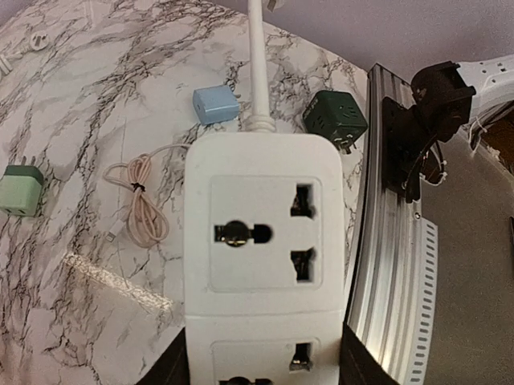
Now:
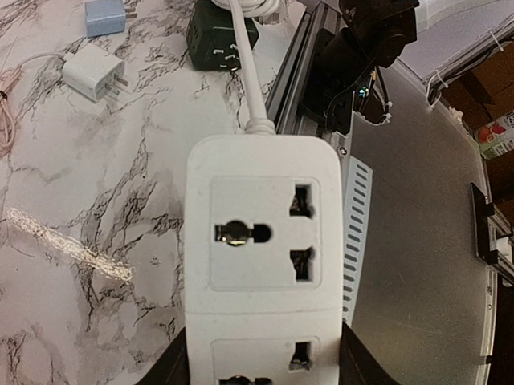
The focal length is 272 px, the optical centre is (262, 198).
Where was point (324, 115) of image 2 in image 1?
[401, 186]
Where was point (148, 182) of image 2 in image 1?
hidden
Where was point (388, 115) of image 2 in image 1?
[444, 173]
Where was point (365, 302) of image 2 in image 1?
[438, 332]
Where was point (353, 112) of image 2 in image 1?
[420, 178]
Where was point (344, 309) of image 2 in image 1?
[425, 339]
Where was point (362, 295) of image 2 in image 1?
[436, 327]
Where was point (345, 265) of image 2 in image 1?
[424, 306]
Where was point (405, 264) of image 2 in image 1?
[464, 298]
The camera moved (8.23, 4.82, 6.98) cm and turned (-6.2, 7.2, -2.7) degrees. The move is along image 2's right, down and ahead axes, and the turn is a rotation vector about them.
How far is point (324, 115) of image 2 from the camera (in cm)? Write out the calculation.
Match in image 1: (401, 186)
Lens distortion: too large to triangulate
Estimated depth ≈ 29.6 cm
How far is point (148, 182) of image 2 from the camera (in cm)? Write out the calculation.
Match in image 1: hidden, so can't triangulate
Estimated depth ≈ 20.2 cm
